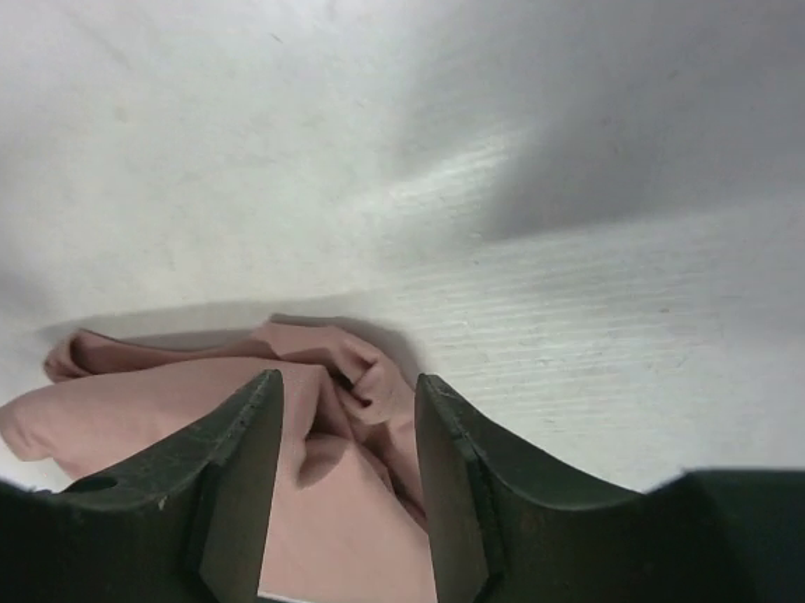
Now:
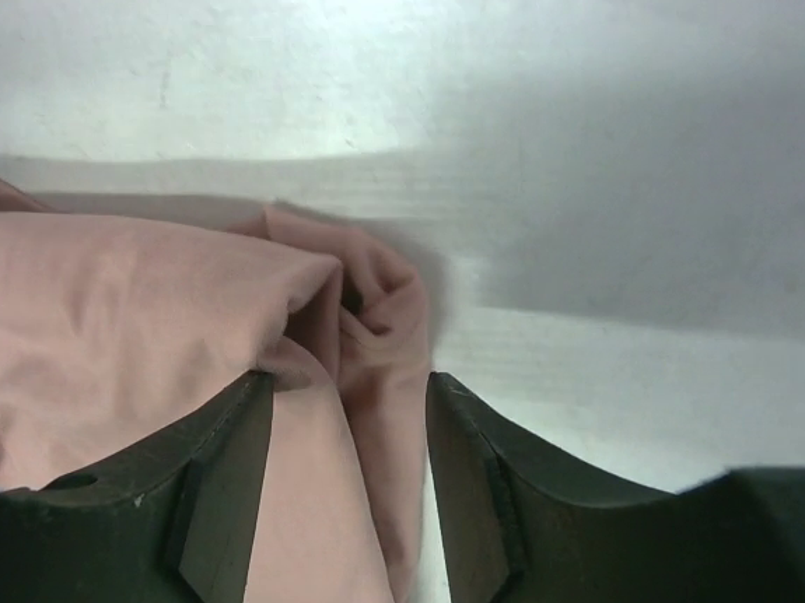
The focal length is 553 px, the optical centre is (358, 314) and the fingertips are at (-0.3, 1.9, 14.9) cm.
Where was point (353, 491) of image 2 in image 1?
[394, 512]
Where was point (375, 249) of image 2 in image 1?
[346, 344]
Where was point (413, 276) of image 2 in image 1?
[378, 358]
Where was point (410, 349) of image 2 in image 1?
[398, 403]
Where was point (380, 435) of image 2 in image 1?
[404, 464]
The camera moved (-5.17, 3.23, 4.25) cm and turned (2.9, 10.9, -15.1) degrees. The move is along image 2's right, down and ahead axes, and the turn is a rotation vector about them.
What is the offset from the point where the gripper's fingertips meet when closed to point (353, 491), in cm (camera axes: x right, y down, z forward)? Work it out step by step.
Same point in image 1: (394, 512)
Lens distortion: small
With the camera's turn undone = (394, 512) rotated by (-2.9, -10.9, 15.1) degrees = (230, 536)
Shift in x = 230 - 353 = -123 px
Pixels from centre = 230 - 358 = -128 px
Depth = (focal length · move right - pixels from centre · move ahead) / shift = (553 · (-5.17) - (-128) · 4.25) / (-123) = (-2859.01 - (-544)) / (-123) = -2315.01 / (-123) = 18.8 cm
Right of the camera = (x - centre x) · depth / focal length = (353 - 358) · 18.8 / 553 = -0.2 cm
Down from the camera = (y - centre y) · depth / focal length = (491 - 314) · 18.8 / 553 = 6.0 cm
Offset = (right, down, depth) - fingertips = (-0.2, 6.0, 18.8) - (-0.3, 1.9, 14.9) = (0.1, 4.1, 3.9) cm
Between the fingers? no
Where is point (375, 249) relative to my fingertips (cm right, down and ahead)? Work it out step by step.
Same point in image 1: (346, 344)
Lens distortion: small
With the camera's turn undone = (346, 344) rotated by (-2.9, -10.9, 15.1) degrees = (229, 355)
Shift in x = 229 - 375 = -146 px
Pixels from centre = 229 - 358 = -129 px
Depth = (focal length · move right - pixels from centre · move ahead) / shift = (553 · (-5.17) - (-129) · 4.25) / (-146) = (-2859.01 - (-548.25)) / (-146) = -2310.76 / (-146) = 15.8 cm
Right of the camera = (x - centre x) · depth / focal length = (375 - 358) · 15.8 / 553 = 0.5 cm
Down from the camera = (y - centre y) · depth / focal length = (249 - 314) · 15.8 / 553 = -1.9 cm
Offset = (right, down, depth) - fingertips = (0.5, -1.9, 15.8) - (-0.3, 1.9, 14.9) = (0.8, -3.8, 0.9) cm
Between the fingers? no
